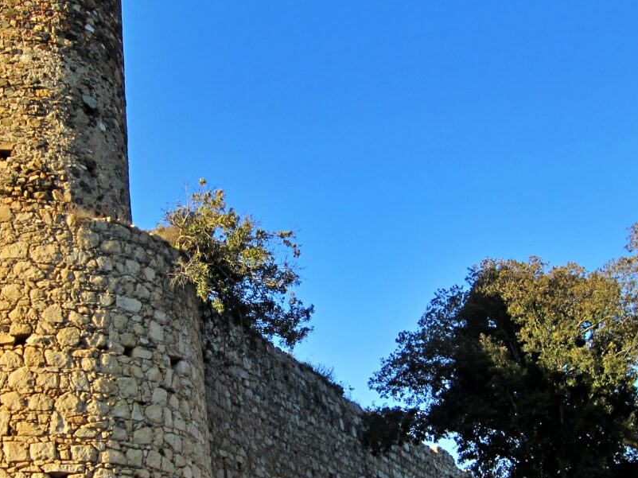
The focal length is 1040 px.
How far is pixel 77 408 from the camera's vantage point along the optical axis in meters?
9.73

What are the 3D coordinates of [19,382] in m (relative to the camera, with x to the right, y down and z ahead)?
(-2.85, 1.37, 9.65)

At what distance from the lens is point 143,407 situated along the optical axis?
10.2 m

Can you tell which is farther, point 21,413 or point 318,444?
point 318,444

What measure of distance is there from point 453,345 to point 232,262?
8.65 metres

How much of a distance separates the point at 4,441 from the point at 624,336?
12529mm

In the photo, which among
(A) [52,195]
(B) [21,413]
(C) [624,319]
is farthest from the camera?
(C) [624,319]

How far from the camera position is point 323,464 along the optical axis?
756 inches

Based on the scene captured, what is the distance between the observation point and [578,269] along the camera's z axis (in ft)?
65.8

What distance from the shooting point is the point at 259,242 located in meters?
12.7

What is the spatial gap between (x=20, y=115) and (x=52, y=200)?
1199 millimetres

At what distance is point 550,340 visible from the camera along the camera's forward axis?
61.2 ft

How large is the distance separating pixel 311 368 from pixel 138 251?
32.2 ft

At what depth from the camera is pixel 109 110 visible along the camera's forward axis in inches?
491

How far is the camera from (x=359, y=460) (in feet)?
68.3

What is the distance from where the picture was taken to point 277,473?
17.4 meters

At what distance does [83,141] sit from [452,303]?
11.0m

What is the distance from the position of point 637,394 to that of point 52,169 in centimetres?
1221

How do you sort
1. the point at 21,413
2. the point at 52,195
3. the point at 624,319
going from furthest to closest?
the point at 624,319
the point at 52,195
the point at 21,413

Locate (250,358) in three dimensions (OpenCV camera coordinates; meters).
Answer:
(-1.22, 2.11, 18.19)

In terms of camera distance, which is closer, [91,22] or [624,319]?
[91,22]

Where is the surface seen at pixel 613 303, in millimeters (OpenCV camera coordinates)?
(5261, 1169, 18936)
